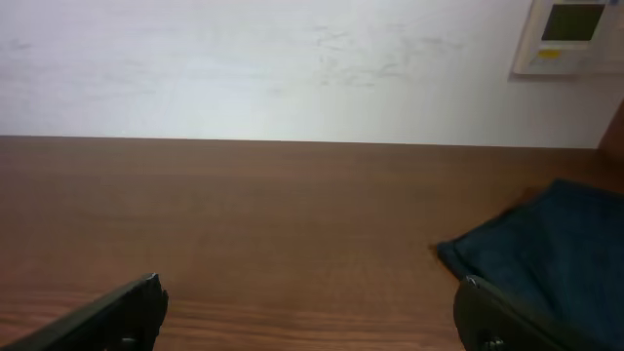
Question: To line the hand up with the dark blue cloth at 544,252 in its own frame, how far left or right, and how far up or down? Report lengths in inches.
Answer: right 10.1 inches, then down 5.8 inches

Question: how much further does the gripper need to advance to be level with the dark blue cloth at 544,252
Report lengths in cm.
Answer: ~20.7 centimeters

